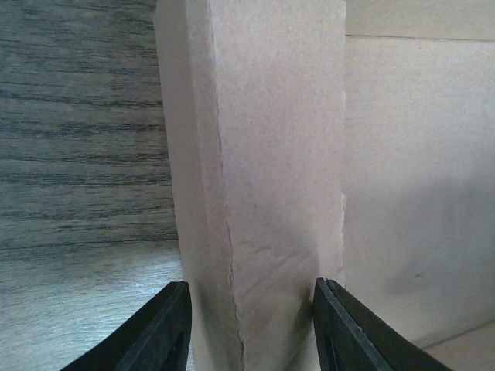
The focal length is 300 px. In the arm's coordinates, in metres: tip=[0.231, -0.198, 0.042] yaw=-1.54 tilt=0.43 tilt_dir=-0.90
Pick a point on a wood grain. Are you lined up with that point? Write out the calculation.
Wood grain: at (88, 233)
Going straight down, the gripper lands at: (252, 298)
Offset right in the picture ≈ -0.050 m
Offset up in the picture ≈ 0.016 m
Picture right, in the arm's axes = (cos(yaw), sin(yaw)) = (cos(-1.54), sin(-1.54)) = (0.031, -1.000)
Picture up, in the arm's axes = (-sin(yaw), cos(yaw)) = (1.000, 0.031)
Move = offset right * picture right + offset up * picture up = -0.050 * (0.031, -1.000) + 0.016 * (1.000, 0.031) = (0.014, 0.050) m
New position = tip + move = (0.231, -0.198) + (0.014, 0.050) = (0.245, -0.148) m
Distance to move = sqrt(0.014^2 + 0.050^2) = 0.052 m
Lined up (within 0.02 m)? 0.052 >= 0.02, so no
